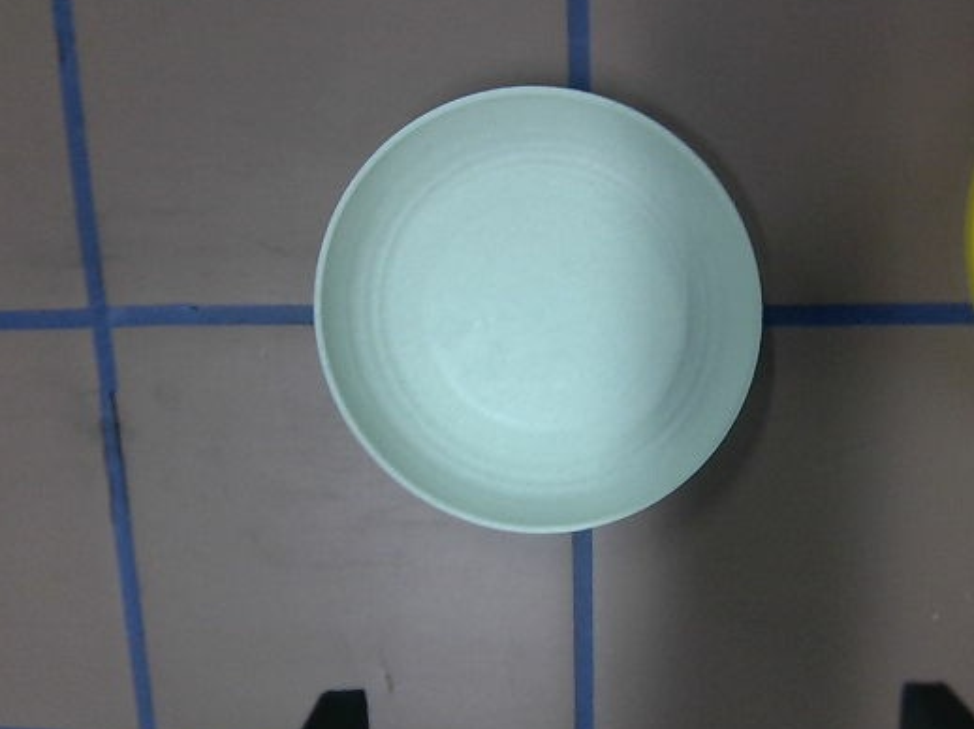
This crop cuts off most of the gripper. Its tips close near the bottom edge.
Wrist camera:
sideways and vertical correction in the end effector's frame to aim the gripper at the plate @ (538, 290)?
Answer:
Left: 2.3 cm / up: 8.0 cm.
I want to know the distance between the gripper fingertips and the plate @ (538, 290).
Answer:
26.9 cm.
